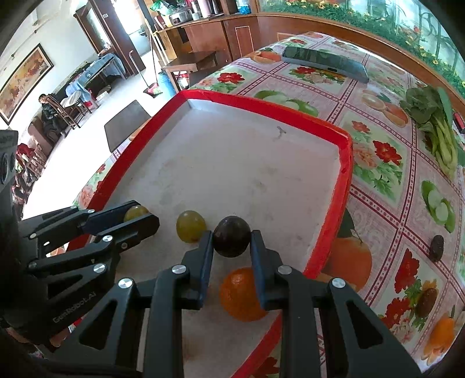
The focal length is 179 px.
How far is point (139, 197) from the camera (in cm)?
16.8
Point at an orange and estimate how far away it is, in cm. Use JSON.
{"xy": [240, 293], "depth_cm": 9.1}
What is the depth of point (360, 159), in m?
0.145
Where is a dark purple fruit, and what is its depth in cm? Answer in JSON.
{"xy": [232, 236], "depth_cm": 11.1}
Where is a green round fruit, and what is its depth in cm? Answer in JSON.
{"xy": [135, 213], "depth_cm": 13.3}
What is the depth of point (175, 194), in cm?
16.1
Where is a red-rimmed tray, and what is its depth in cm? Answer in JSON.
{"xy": [346, 174], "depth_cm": 11.5}
